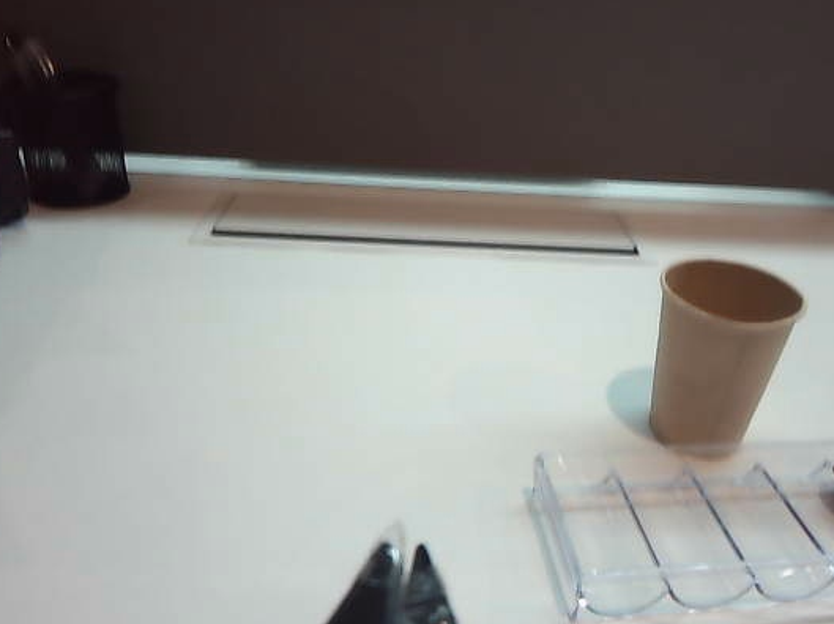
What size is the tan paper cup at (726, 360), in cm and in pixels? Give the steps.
Physical size ≈ 10.3 cm
Edges: (720, 445), (734, 263)
Apparent size = √((734 - 720)² + (445 - 263)²) = 183 px
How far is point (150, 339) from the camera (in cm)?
46.0
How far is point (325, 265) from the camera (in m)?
0.568
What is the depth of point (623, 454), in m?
0.397
